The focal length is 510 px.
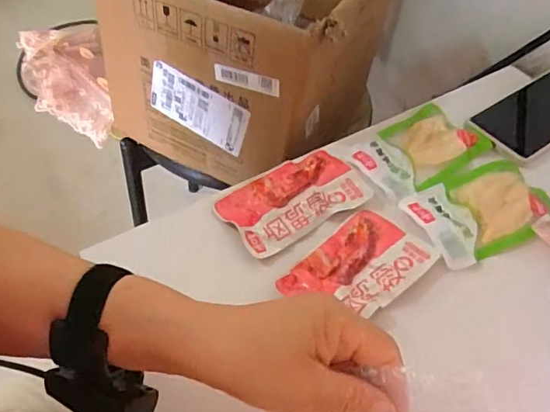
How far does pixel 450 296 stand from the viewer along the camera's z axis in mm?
434

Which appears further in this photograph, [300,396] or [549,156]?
[549,156]

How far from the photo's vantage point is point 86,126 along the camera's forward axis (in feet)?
2.41

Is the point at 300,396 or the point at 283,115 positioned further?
the point at 283,115

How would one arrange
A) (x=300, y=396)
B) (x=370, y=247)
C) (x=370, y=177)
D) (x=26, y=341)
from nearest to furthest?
(x=300, y=396), (x=26, y=341), (x=370, y=247), (x=370, y=177)

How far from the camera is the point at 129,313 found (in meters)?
0.26

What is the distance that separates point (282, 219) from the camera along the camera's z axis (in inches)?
17.80

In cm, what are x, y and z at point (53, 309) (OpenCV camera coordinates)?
(-12.8, 6.0, 28.1)

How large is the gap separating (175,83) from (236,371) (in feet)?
1.25

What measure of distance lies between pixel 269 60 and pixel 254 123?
0.286ft

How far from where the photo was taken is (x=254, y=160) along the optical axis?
0.58 metres

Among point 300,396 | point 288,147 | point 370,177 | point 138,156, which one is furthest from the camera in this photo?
point 138,156

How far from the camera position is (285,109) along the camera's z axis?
20.39 inches

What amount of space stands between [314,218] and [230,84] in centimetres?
16.9

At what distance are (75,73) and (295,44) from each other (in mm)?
433

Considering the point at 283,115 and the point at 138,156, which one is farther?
the point at 138,156

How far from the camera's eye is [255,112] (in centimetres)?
53.6

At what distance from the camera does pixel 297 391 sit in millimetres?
257

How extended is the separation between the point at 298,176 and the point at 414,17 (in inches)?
15.52

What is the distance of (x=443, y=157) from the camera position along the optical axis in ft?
1.72

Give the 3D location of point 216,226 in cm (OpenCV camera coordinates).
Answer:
(-5.3, 1.8, 44.8)

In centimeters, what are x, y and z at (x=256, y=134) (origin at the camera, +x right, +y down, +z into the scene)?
(-2.1, -7.9, 55.8)

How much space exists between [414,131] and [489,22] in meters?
0.24
